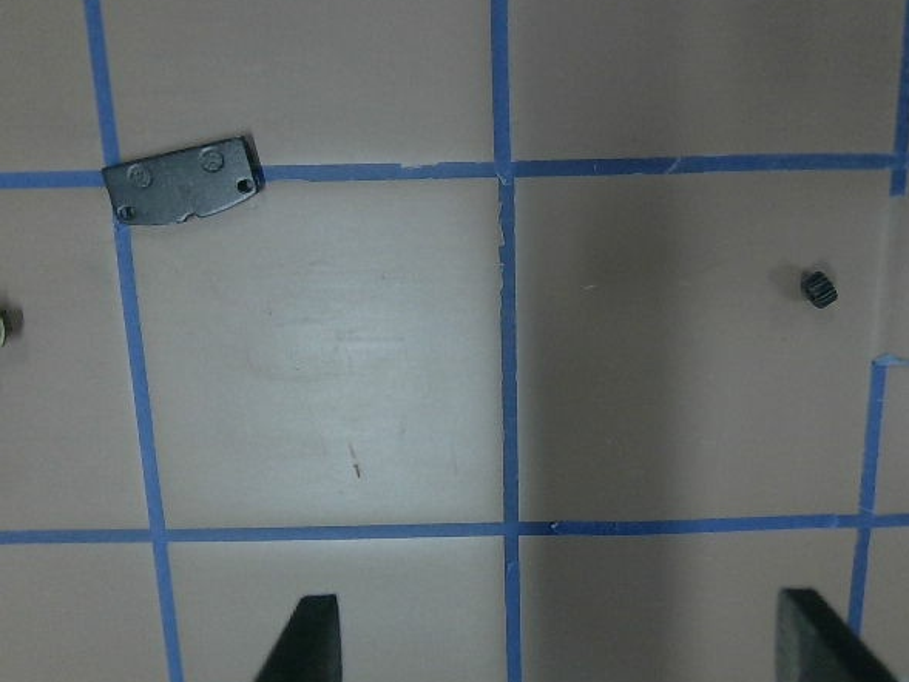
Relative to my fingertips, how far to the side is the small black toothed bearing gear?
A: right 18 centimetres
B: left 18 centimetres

A

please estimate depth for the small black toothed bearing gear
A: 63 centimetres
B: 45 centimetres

B

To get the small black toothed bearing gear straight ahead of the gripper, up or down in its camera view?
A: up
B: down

A

